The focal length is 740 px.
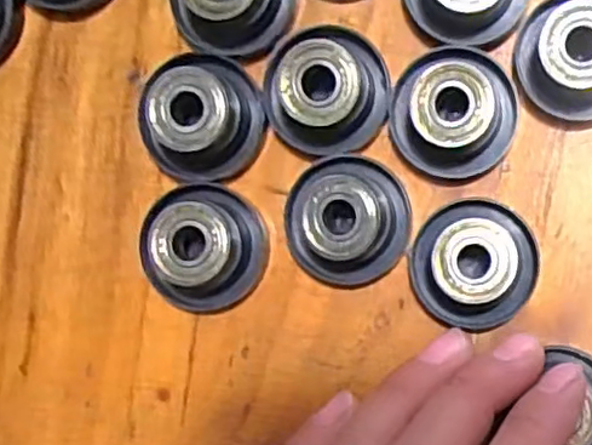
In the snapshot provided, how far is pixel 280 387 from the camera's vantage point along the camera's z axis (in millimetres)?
204

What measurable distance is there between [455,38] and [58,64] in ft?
0.355

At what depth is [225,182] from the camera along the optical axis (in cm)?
20.9

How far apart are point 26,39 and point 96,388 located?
9.6cm

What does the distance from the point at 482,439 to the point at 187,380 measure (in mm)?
86

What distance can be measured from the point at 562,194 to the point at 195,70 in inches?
3.87

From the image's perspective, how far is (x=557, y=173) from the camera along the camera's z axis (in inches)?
7.45

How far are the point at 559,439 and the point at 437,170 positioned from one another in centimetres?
7.6

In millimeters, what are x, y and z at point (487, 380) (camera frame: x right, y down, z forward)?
(44, 37, 168)

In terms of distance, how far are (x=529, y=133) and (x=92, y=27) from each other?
4.78 inches

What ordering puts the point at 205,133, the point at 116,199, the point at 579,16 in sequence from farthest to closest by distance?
the point at 116,199 → the point at 205,133 → the point at 579,16

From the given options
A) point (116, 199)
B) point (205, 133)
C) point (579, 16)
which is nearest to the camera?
point (579, 16)

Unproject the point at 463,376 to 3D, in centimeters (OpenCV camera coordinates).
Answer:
(3.9, 3.7, 17.2)

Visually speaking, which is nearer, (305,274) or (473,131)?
(473,131)

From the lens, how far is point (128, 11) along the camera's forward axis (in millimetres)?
221

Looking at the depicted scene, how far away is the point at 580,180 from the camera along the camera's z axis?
18.7 centimetres

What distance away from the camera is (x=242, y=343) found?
0.681 ft

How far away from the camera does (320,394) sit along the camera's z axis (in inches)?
7.91

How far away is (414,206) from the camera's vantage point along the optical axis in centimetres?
19.9

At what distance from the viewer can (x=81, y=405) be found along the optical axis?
217mm

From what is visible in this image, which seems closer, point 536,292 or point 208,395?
point 536,292

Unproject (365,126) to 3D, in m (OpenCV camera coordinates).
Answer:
(0.019, -0.025, 0.200)
